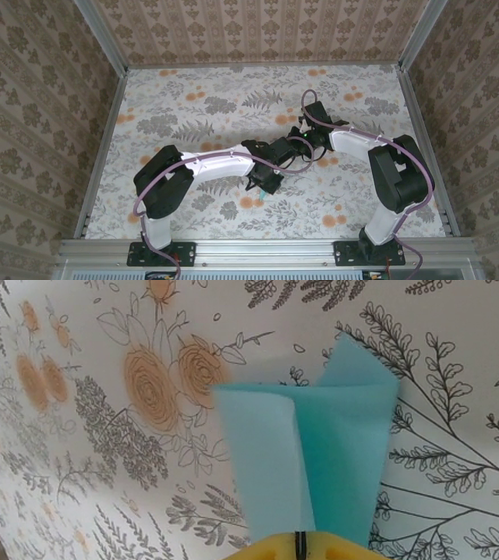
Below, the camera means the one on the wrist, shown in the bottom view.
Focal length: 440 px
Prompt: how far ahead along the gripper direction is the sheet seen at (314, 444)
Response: 5.0 cm

